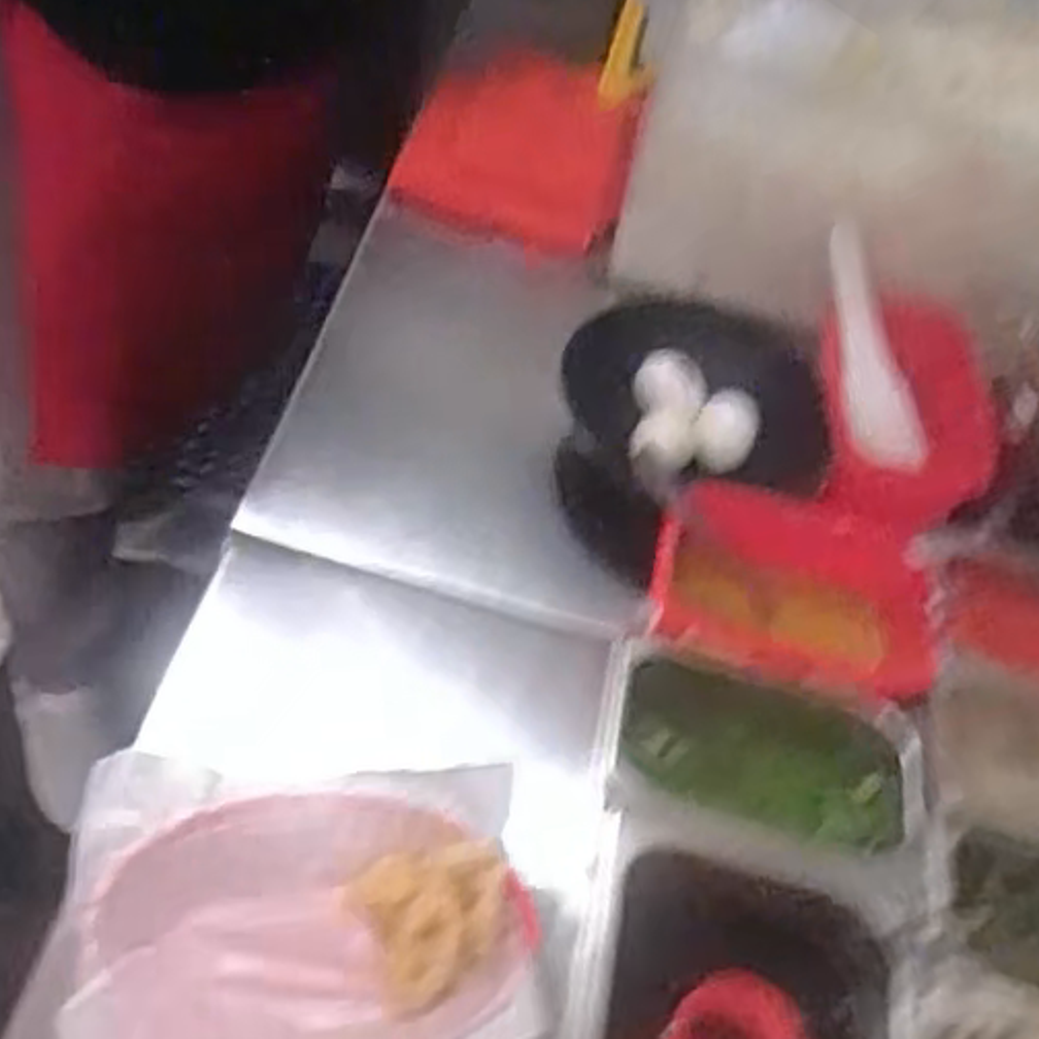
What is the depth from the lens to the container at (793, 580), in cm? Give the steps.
Edges: (656, 554), (938, 627)
True size across the line of sight: about 17.6 cm
Size in the image = sqrt((938 - 656)^2 + (627 - 554)^2) = 291 px
Focal length: about 1250 px
Depth = focal length * true size / size in the image = 1250 * 17.6 / 291 = 75.6 cm
